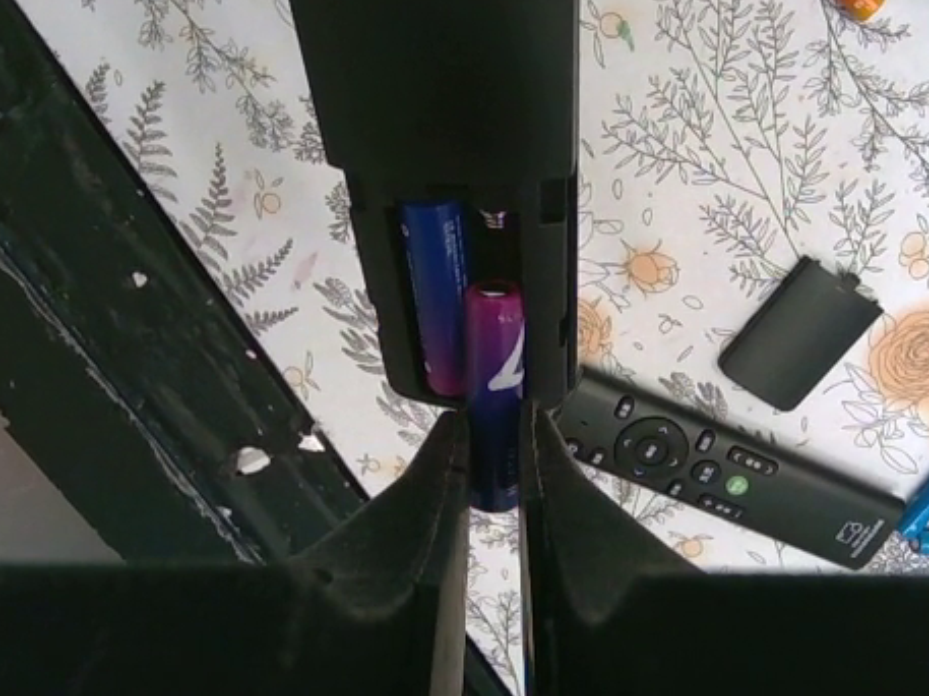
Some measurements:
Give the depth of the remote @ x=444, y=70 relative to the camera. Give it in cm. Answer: 11
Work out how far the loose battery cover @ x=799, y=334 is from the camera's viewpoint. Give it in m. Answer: 0.31
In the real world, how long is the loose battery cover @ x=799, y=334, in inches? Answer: 2
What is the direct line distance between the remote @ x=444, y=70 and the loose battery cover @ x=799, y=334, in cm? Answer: 24
